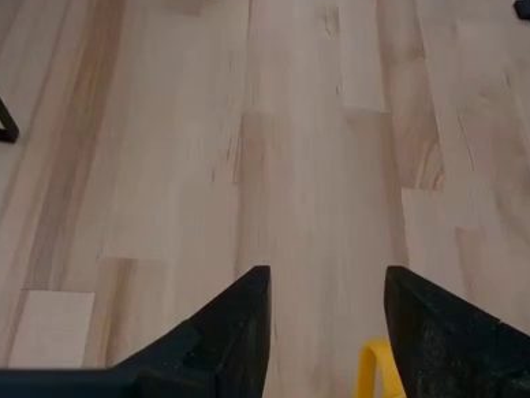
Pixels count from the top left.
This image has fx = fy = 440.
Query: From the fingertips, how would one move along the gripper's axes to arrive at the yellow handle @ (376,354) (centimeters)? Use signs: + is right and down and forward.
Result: 3.4, 10.2, 10.8
